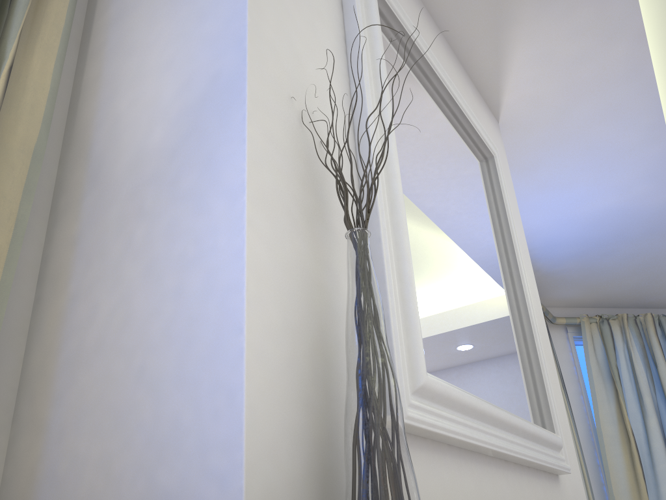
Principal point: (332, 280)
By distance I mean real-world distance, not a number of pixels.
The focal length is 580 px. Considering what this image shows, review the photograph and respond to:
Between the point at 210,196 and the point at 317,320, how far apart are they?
0.18 meters

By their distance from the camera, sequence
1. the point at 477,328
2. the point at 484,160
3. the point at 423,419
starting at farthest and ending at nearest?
the point at 484,160, the point at 477,328, the point at 423,419

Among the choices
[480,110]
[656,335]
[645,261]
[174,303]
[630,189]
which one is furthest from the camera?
[656,335]

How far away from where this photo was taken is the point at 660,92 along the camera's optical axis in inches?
95.3

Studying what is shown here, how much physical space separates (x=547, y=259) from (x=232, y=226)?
276cm

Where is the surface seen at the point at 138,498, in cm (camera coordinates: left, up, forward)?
(18, -21, 55)

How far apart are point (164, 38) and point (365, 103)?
31 cm

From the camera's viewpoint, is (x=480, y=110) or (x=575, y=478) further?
(x=480, y=110)

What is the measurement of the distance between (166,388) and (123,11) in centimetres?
68

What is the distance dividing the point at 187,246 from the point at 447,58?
4.15ft

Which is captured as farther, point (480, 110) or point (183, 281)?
point (480, 110)

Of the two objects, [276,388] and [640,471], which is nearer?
[276,388]

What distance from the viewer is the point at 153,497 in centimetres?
54

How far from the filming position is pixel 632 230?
2837 mm

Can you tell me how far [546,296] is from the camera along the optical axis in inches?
139

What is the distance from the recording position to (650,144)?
222 cm

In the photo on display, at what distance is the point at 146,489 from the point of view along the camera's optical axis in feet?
1.79

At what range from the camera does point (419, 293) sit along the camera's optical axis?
91cm

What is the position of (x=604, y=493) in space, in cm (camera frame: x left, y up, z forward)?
(-152, -118, 322)

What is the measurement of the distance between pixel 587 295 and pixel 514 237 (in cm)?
230

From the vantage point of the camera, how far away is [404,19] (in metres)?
1.22

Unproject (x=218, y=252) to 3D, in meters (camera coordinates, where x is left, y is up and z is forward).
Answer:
(0.12, 0.03, 0.60)

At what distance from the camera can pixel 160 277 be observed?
2.11ft
